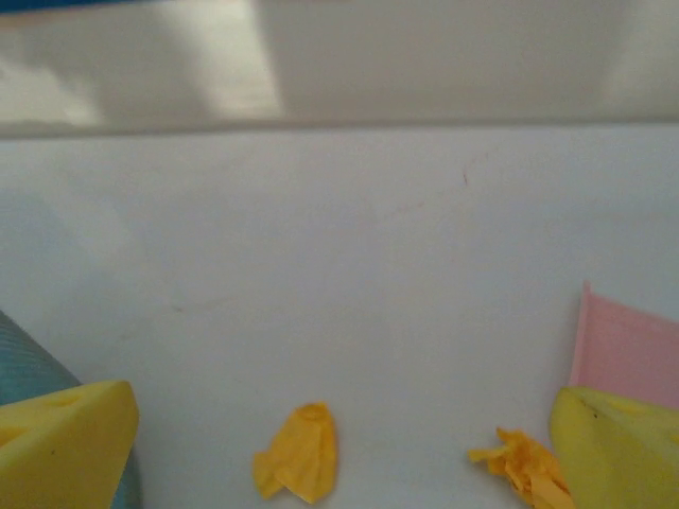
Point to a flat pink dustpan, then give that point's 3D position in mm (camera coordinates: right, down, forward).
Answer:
(627, 346), at (165, 52, 235)

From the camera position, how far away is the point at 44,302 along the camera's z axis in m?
0.325

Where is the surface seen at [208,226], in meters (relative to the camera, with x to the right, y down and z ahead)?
(-0.111, -0.024, 0.358)

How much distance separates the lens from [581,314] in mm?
250

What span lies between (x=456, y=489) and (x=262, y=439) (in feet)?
0.344

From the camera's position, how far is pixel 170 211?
1.249 feet

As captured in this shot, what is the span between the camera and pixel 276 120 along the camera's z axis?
47.8cm

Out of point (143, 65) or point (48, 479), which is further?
point (143, 65)

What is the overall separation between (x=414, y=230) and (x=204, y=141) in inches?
10.49

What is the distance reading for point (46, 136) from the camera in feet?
1.765

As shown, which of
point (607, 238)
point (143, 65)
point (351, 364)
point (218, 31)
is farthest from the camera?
point (143, 65)

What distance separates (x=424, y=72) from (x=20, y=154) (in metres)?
0.480

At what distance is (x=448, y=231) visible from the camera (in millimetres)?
316

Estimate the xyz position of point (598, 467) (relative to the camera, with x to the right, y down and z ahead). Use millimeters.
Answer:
(50, 41, 79)

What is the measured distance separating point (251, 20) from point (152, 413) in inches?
14.08

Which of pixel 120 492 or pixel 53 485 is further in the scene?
pixel 120 492

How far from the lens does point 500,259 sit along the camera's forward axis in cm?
29.2

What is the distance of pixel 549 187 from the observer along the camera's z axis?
334 mm
